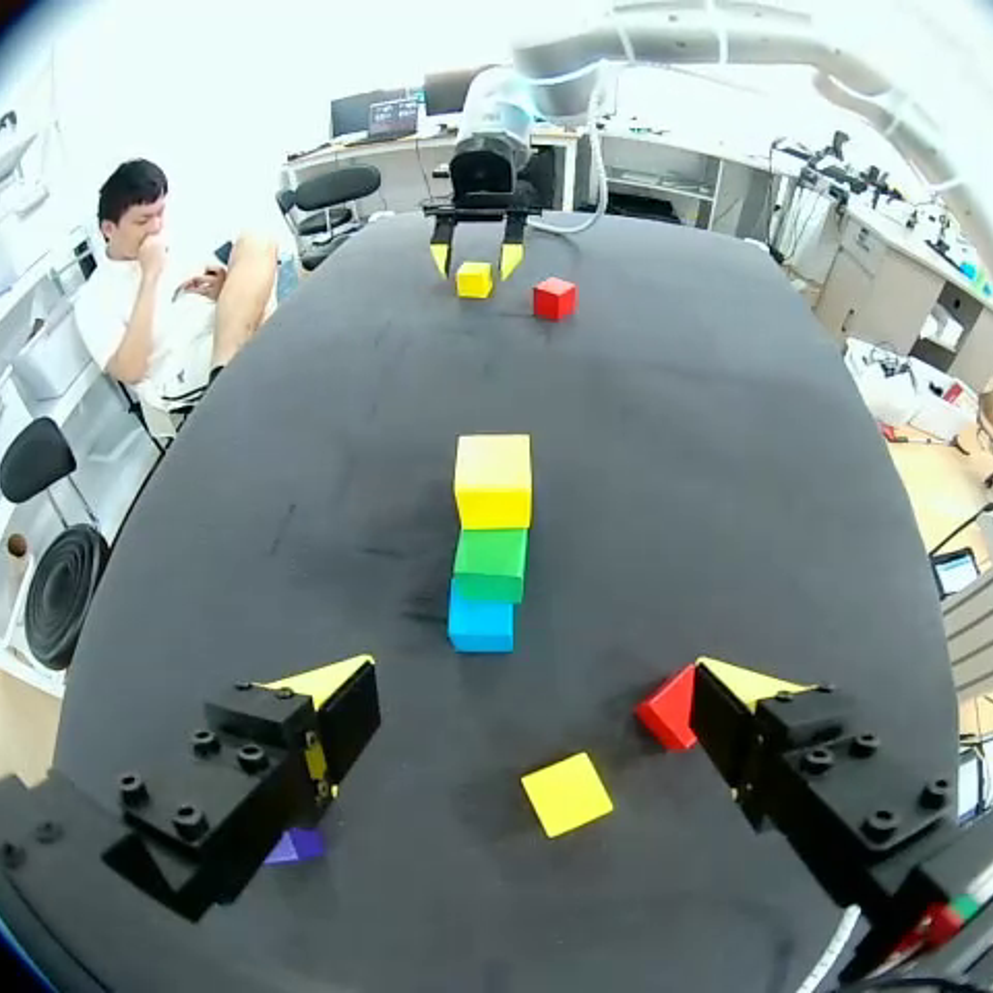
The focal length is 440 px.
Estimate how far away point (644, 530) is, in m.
0.267
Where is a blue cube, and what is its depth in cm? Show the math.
Location: (478, 621)
Opposite edges: (449, 617), (514, 617)
Size in the image = 514 - 449 = 65 px
Actual size ~ 3.1 cm
Depth = focal length * actual size / size in the image = 440 * 3.1 / 65 = 21.0 cm
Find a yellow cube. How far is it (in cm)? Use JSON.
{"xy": [565, 791], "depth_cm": 15.8}
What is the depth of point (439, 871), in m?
0.154
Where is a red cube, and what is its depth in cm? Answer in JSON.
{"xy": [557, 294], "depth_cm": 37.4}
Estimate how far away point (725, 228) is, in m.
2.175
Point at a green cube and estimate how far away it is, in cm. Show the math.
Location: (493, 557)
Opposite edges: (454, 566), (524, 566)
Size in the image = 524 - 454 = 70 px
Actual size ~ 3.1 cm
Depth = focal length * actual size / size in the image = 440 * 3.1 / 70 = 19.5 cm
